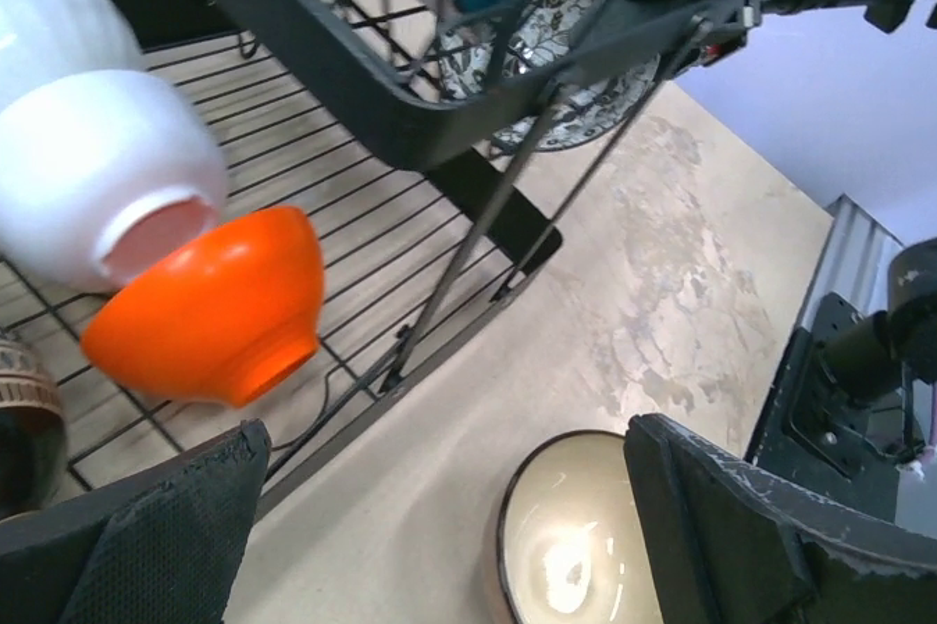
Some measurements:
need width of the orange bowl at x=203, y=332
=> Just about 97mm.
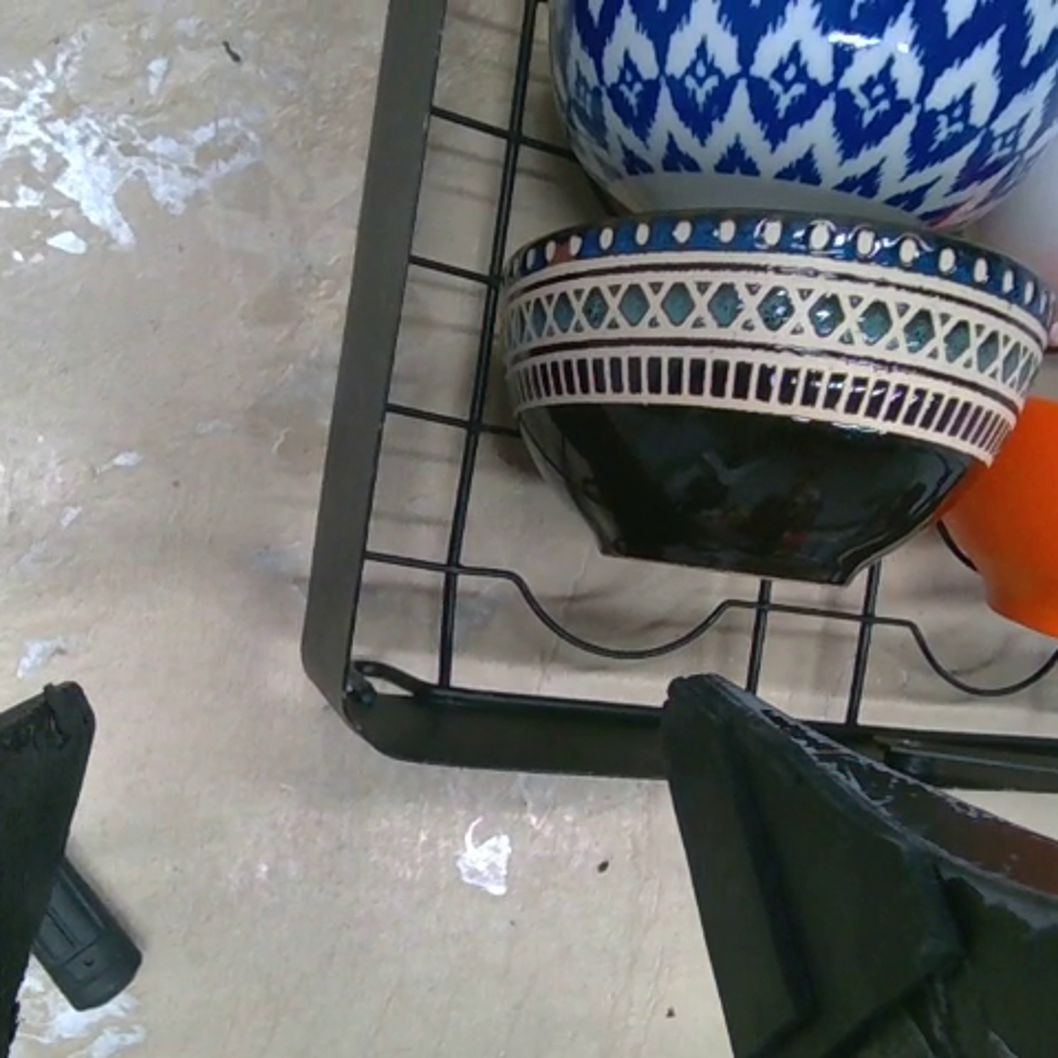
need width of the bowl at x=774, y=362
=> Just about 66mm.
